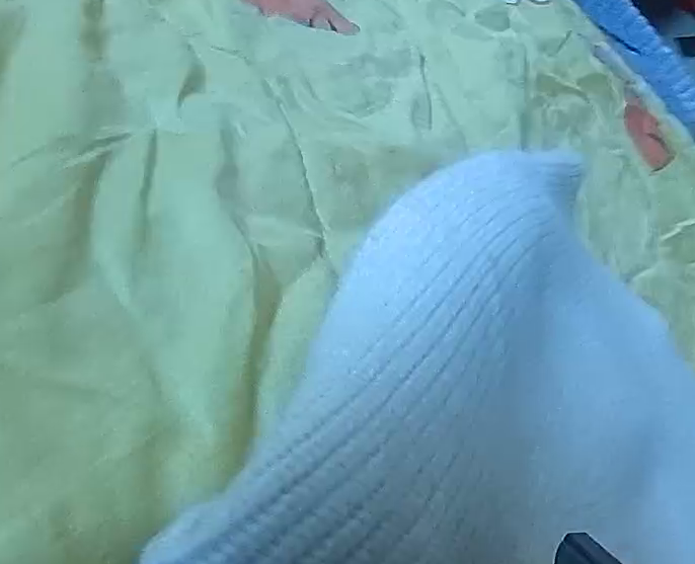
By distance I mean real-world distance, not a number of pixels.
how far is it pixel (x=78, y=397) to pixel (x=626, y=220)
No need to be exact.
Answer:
14 inches
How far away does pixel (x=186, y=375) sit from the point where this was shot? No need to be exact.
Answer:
7 inches
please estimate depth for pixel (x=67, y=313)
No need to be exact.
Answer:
7 inches
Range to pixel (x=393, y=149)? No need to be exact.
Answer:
11 inches
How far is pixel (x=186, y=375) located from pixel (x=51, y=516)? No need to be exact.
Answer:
2 inches
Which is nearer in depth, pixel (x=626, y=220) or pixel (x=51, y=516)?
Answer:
Pixel (x=51, y=516)
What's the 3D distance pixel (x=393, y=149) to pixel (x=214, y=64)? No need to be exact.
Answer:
3 inches
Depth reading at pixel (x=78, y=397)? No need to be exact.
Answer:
6 inches
